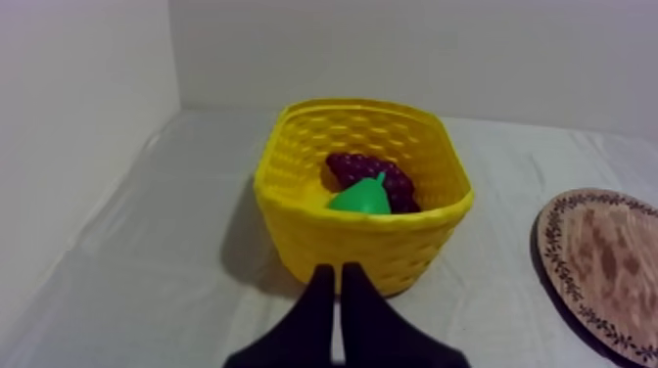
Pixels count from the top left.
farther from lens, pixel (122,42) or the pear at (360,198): Pixel (122,42)
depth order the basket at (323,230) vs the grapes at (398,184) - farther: The grapes
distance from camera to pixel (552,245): 0.373m
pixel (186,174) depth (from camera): 0.528m
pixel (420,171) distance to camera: 0.445m
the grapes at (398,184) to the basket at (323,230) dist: 0.182m
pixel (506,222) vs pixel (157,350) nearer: Pixel (157,350)
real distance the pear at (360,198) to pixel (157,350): 0.242m
